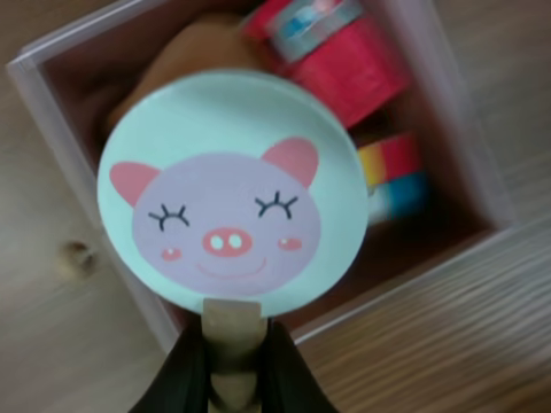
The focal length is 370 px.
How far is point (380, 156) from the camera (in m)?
0.231
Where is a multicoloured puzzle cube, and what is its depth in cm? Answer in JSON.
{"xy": [389, 156], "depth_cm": 23.2}
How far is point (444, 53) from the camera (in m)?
0.278
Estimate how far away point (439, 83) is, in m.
0.197
